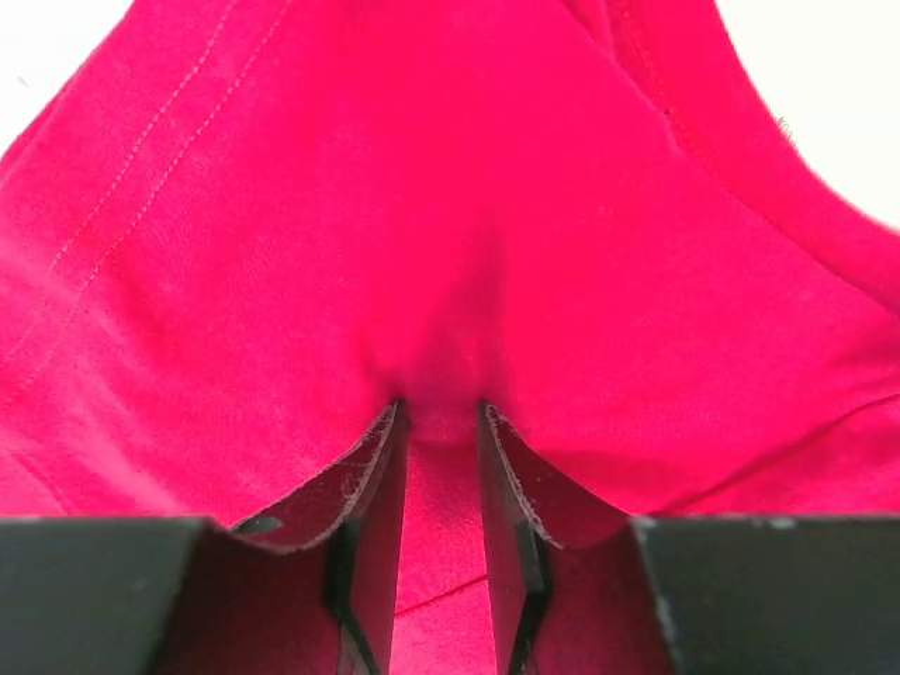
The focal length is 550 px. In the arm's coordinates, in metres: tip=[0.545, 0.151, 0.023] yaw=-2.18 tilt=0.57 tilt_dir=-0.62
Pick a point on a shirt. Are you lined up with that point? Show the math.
Shirt: pixel (421, 211)
Where the gripper would land: (440, 412)
Error right in the image ~ -0.004 m
Error up in the image ~ 0.055 m
Image right, in the arm's axes = (cos(yaw), sin(yaw)) = (cos(-2.18), sin(-2.18)) = (-0.572, -0.820)
Image up, in the arm's axes = (-sin(yaw), cos(yaw)) = (0.820, -0.572)
Move = error right * image right + error up * image up = -0.004 * (-0.572, -0.820) + 0.055 * (0.820, -0.572) = (0.047, -0.028) m
Target = tip + move = (0.545, 0.151) + (0.047, -0.028) = (0.592, 0.123) m
Distance to move = sqrt(0.047**2 + (-0.028)**2) = 0.055 m
Lined up (within 0.02 m)? 0.055 >= 0.02, so no
